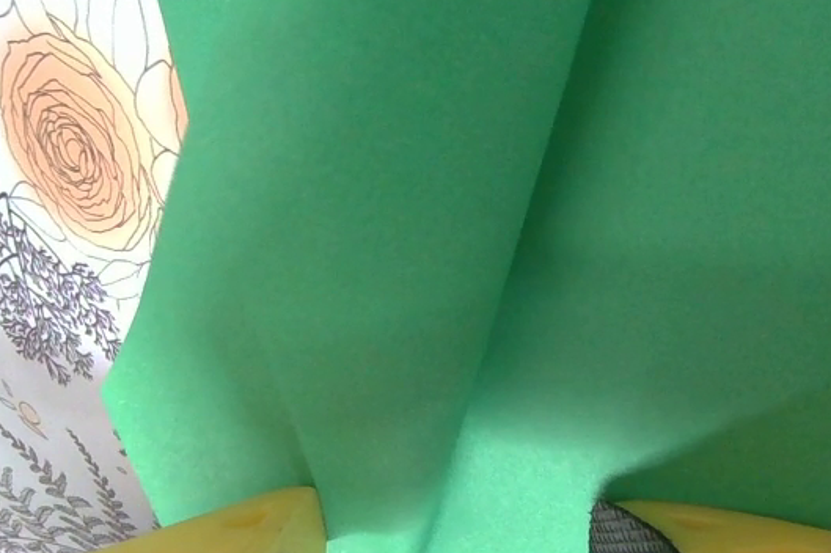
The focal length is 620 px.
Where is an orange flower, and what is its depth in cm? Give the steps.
Pixel: (77, 137)
Edge pixels: (32, 36), (130, 248)
Apparent size = √((130 - 32)² + (248 - 36)²) = 234 px
Actual size ≈ 3.8 cm
Distance = focal length · actual size / apparent size = 620 · 3.8 / 234 = 10.1 cm
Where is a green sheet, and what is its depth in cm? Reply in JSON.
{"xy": [695, 329], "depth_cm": 7.1}
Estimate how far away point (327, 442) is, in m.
0.091
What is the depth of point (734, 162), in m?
0.062
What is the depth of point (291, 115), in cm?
7.3
